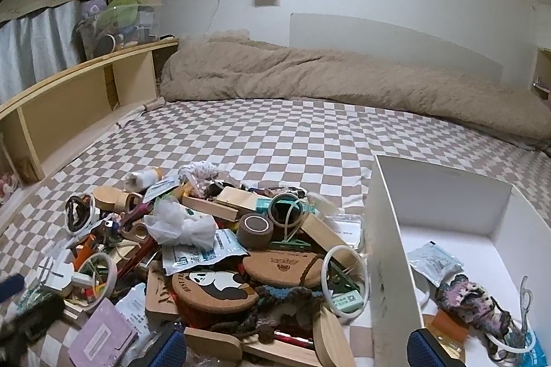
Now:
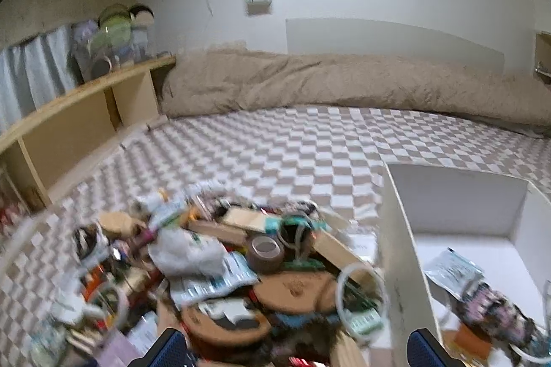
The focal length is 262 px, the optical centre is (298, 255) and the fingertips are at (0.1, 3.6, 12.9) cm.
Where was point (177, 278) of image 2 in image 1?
[169, 248]
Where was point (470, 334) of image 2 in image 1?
[448, 320]
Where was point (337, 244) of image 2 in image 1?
[325, 227]
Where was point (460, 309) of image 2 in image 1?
[438, 296]
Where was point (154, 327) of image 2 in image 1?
[143, 296]
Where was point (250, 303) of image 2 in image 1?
[238, 275]
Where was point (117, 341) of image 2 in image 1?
[104, 309]
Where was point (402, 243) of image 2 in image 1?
[388, 233]
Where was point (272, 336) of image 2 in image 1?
[259, 306]
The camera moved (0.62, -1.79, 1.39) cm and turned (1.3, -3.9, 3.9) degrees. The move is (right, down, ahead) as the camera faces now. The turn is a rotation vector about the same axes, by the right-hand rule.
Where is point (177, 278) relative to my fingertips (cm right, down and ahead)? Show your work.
Same point in image 1: (169, 248)
Lens distortion: too large to triangulate
Estimated depth ~ 27.0 cm
Right of the camera ~ -13.5 cm
Down from the camera ~ 2.6 cm
From the fingertips = (right, down, depth) - fingertips = (-13.5, 2.6, 27.0) - (0.1, 3.6, 12.9) = (-13.6, -1.0, 14.1) cm
Between the fingers? no
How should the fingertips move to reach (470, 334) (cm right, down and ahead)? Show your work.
Same point in image 1: (448, 320)
Lens distortion: too large to triangulate
Estimated depth ~ 21.9 cm
Right of the camera ~ 17.8 cm
Down from the camera ~ 8.2 cm
From the fingertips = (right, down, depth) - fingertips = (17.8, 8.2, 21.9) - (0.1, 3.6, 12.9) = (17.7, 4.6, 9.0) cm
Between the fingers? no
